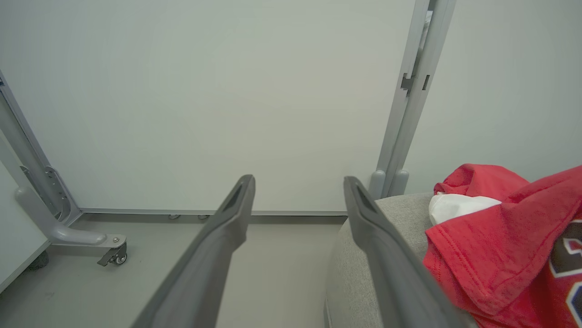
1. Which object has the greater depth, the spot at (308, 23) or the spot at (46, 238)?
The spot at (46, 238)
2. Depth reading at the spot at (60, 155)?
Around 609 mm
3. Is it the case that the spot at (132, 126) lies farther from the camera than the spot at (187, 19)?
Yes
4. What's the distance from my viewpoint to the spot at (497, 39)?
Around 477 mm
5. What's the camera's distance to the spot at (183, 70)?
Around 506 mm
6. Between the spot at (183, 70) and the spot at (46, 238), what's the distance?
Around 608 mm
